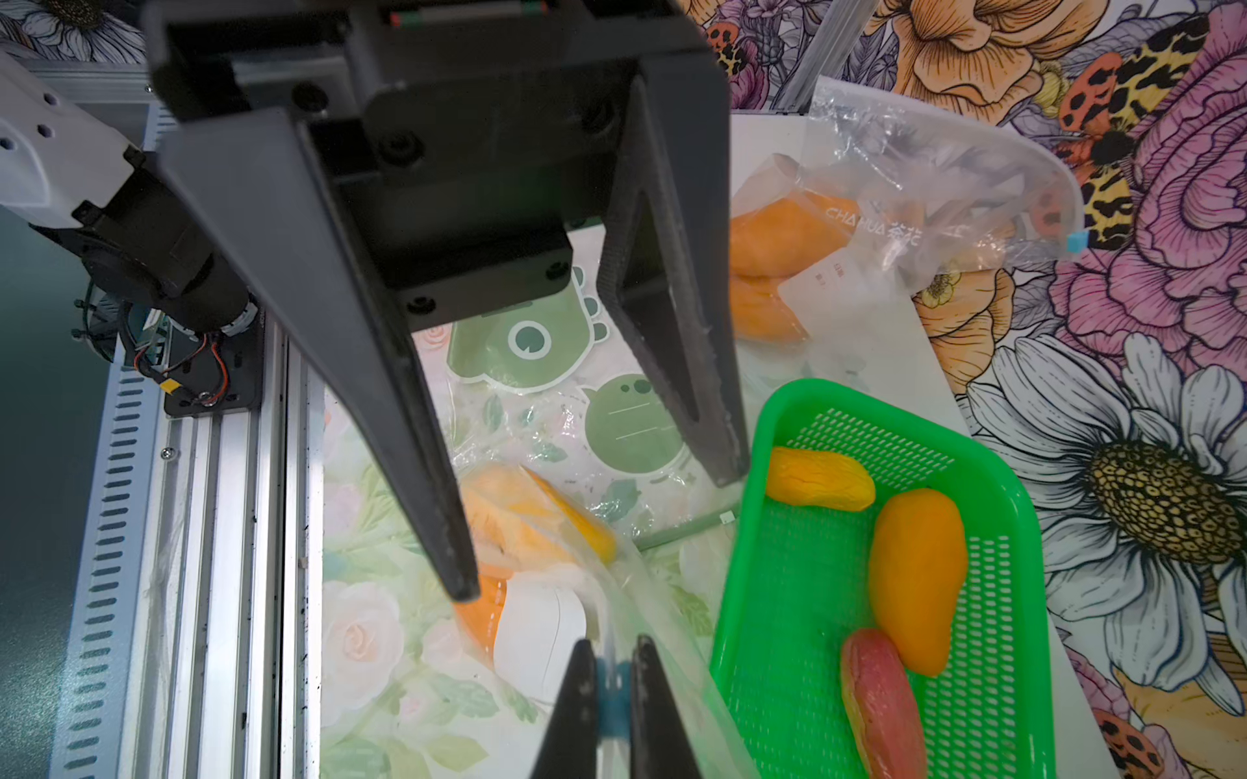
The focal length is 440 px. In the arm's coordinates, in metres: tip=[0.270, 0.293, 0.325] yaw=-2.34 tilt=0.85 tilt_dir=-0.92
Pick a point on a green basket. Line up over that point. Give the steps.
Green basket: at (794, 596)
Going straight down, the gripper lands at: (552, 607)
Offset right in the picture ≈ 0.228 m
Offset up in the picture ≈ 0.010 m
Picture right, in the arm's axes = (cos(yaw), sin(yaw)) = (cos(-2.34), sin(-2.34)) = (-0.696, -0.718)
Picture up, in the arm's axes = (-sin(yaw), cos(yaw)) = (0.718, -0.696)
Move = offset right × picture right + offset up × picture up = 0.228 × (-0.696, -0.718) + 0.010 × (0.718, -0.696) = (-0.152, -0.171) m
New position = tip + move = (0.270, 0.293) + (-0.152, -0.171) = (0.118, 0.122) m
Length of the move = √((-0.152)² + (-0.171)²) = 0.229 m
Lined up already (within 0.02 m)? 0.229 ≥ 0.02, so no
